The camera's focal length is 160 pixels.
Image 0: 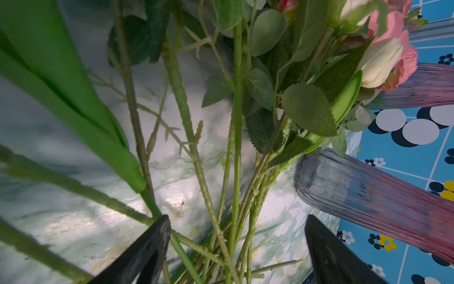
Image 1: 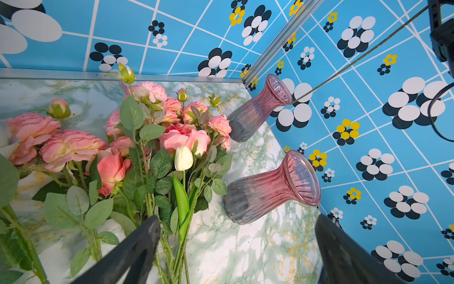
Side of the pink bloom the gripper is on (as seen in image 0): left
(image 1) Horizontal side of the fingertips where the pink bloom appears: left
